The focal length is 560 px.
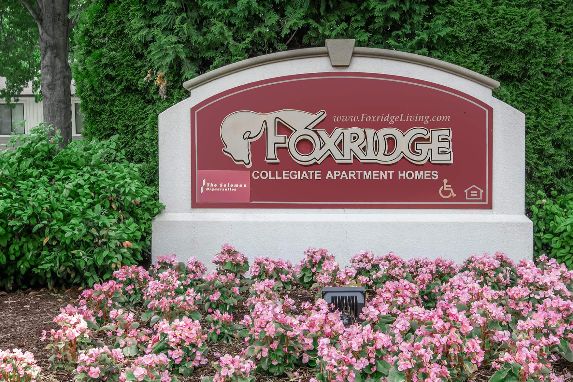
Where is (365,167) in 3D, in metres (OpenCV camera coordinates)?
(0.82, -0.24, 5.72)

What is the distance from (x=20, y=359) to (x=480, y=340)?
2503 mm

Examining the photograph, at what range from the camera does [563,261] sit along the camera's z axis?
559 centimetres

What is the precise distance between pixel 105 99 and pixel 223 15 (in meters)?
1.71

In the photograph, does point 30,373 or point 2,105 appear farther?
point 2,105

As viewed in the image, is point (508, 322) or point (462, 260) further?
point (462, 260)

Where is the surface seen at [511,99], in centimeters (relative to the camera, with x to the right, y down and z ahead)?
(251, -102, 609)

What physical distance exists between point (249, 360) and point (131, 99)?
180 inches

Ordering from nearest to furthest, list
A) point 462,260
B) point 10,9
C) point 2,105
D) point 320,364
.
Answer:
1. point 320,364
2. point 462,260
3. point 10,9
4. point 2,105

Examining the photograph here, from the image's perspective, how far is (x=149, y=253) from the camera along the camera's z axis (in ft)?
20.0

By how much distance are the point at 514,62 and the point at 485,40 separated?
40 cm

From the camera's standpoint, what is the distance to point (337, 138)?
5737 millimetres

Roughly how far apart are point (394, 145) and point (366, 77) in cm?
75

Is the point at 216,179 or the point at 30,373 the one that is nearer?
the point at 30,373

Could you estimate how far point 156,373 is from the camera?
2.80 metres

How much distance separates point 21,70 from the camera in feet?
56.0

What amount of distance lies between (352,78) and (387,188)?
3.88 ft

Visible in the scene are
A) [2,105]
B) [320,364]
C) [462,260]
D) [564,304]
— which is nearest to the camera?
[320,364]

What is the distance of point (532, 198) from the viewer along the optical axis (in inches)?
237

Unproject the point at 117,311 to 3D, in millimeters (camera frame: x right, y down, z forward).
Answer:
(-1059, 758, 3576)

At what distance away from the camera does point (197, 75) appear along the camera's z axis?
6.50 meters

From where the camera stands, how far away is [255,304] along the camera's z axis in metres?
3.53

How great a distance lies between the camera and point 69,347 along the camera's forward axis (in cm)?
337
